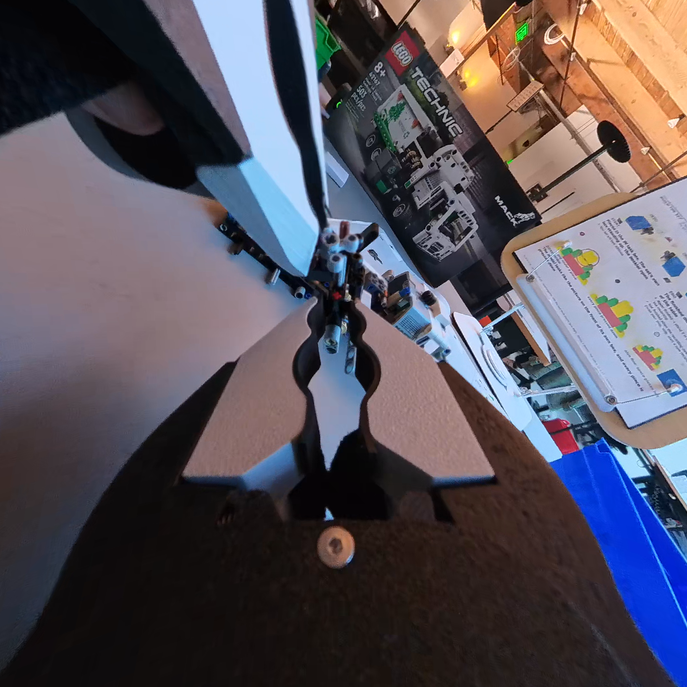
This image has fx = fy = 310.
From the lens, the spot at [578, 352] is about 0.420 meters away.
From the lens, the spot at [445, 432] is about 0.074 meters away.
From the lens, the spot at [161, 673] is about 0.039 meters away.
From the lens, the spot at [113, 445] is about 0.118 meters away.
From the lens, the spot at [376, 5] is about 1.205 meters away.
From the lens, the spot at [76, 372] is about 0.120 meters away.
